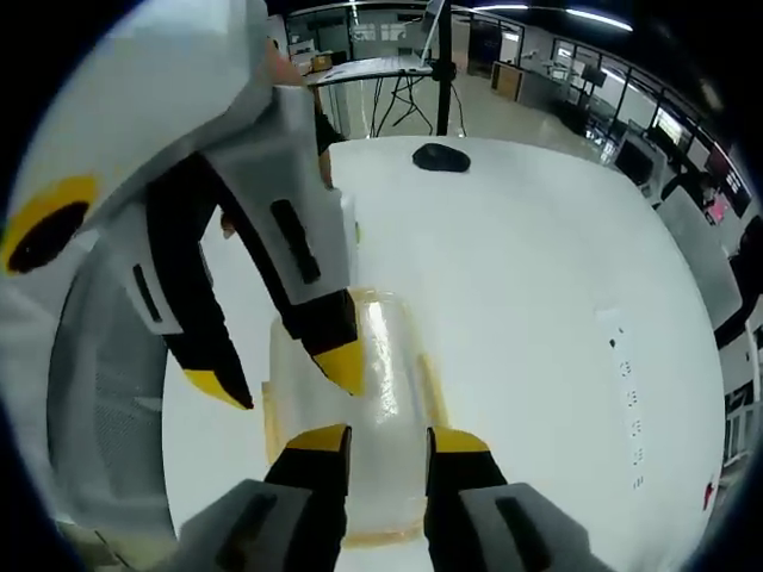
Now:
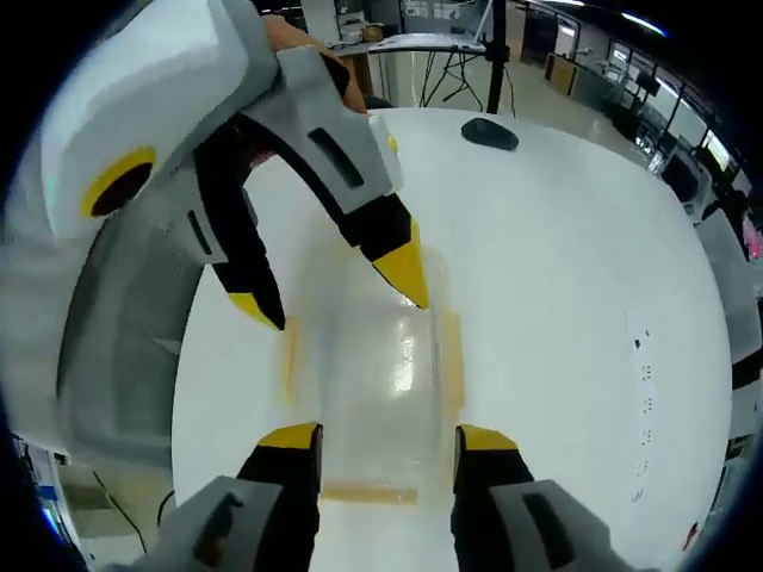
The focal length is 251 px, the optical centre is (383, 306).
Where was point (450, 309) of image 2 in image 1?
[421, 348]
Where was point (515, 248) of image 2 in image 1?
[479, 274]
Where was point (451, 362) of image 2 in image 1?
[429, 401]
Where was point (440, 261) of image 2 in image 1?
[405, 301]
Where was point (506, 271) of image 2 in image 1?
[472, 299]
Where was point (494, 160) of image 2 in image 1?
[446, 183]
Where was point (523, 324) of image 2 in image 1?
[497, 350]
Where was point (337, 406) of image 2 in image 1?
hidden
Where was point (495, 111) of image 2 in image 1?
[445, 131]
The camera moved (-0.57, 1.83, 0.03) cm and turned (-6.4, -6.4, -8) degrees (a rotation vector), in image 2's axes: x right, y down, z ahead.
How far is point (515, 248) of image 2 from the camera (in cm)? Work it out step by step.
In image 1: (479, 274)
Lens distortion: too large to triangulate
Estimated depth ≈ 25.6 cm
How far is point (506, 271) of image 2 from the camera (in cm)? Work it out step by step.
In image 1: (472, 299)
Lens distortion: too large to triangulate
Estimated depth ≈ 24.6 cm
